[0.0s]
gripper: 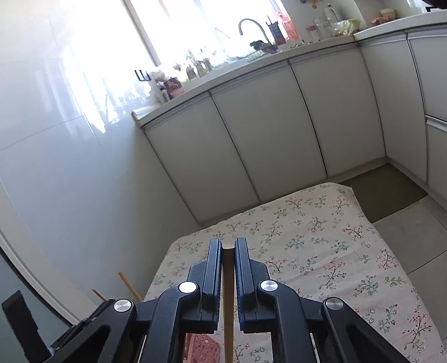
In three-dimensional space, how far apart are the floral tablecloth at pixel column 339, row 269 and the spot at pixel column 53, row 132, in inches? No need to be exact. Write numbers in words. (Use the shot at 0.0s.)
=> thirty-five inches
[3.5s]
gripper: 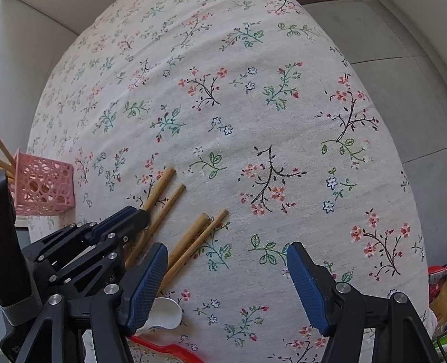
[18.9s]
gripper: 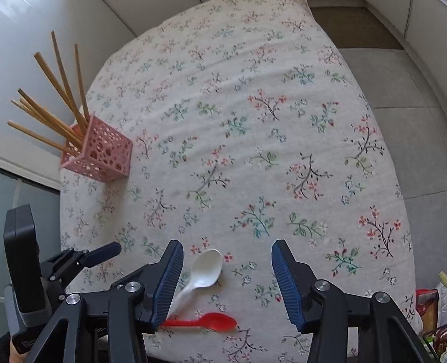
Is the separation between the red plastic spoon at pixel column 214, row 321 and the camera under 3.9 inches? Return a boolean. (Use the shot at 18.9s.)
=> false
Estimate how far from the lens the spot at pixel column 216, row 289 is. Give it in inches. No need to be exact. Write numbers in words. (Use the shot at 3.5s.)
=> seven inches
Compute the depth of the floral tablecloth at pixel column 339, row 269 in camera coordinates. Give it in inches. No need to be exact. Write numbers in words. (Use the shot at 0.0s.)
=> fourteen inches
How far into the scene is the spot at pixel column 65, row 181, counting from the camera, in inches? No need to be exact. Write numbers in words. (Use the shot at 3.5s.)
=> ten inches
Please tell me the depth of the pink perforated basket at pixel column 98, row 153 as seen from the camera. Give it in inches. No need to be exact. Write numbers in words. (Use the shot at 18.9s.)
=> eleven inches
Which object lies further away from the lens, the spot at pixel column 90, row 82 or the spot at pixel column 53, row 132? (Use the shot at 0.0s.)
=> the spot at pixel column 90, row 82
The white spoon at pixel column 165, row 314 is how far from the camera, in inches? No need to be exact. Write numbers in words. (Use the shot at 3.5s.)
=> seven inches
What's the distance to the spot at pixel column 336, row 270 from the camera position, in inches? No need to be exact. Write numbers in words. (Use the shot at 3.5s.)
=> five inches
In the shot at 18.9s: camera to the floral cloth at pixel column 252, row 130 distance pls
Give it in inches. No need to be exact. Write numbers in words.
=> eleven inches
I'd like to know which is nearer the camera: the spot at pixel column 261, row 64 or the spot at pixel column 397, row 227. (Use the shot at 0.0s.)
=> the spot at pixel column 397, row 227
